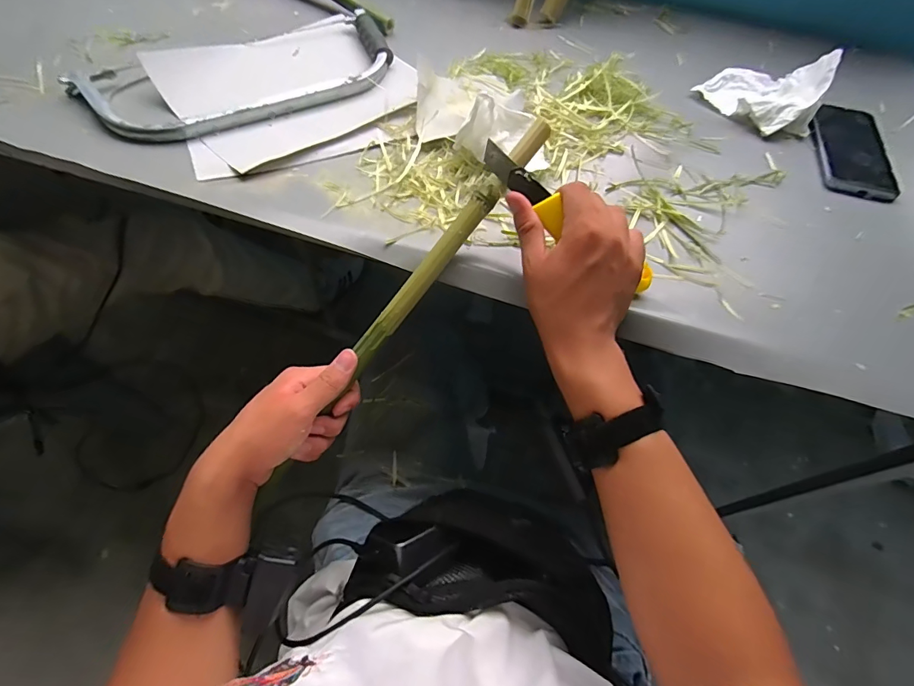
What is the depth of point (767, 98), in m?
0.507
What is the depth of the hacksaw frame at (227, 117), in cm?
51.4
